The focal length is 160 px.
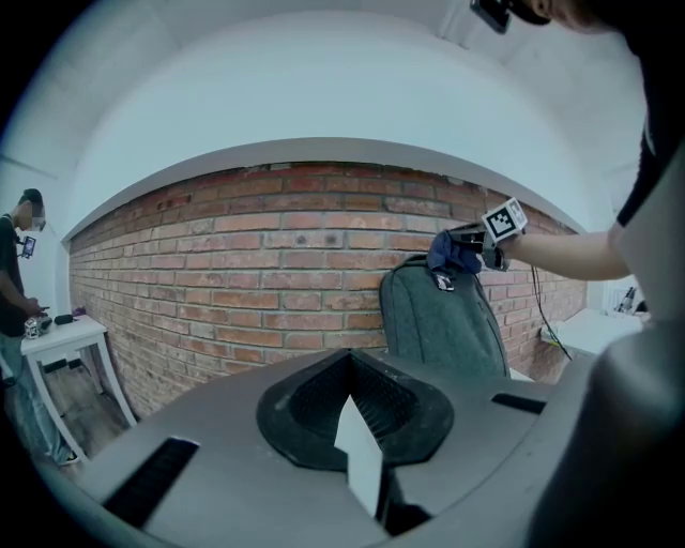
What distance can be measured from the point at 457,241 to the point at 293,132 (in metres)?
0.501

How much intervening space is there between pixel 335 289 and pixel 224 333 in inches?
15.34

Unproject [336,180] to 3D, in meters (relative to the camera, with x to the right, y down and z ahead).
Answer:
(-0.023, -0.282, 0.451)

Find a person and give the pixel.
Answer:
[17,279]

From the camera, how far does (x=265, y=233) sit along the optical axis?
1.446ft

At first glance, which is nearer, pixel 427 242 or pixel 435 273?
pixel 435 273

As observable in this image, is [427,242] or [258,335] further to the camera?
[427,242]

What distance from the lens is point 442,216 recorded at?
47.3 cm

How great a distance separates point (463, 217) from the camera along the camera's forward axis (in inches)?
18.86

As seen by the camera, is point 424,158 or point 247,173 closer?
point 424,158

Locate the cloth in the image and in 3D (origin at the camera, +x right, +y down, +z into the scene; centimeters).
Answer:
(455, 250), at (30.7, -5.9, 39.1)

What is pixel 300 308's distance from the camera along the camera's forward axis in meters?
0.445

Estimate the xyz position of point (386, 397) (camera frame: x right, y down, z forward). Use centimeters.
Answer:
(2.2, 6.6, 7.1)

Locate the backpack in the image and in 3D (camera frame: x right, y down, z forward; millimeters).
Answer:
(439, 326), at (179, 103, 269)

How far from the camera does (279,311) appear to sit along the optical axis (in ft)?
1.448

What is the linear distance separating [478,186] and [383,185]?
0.417m

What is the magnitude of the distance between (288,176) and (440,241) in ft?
1.611

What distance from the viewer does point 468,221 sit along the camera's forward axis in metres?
0.480

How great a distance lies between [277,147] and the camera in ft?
1.086

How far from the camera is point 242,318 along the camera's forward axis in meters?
0.433
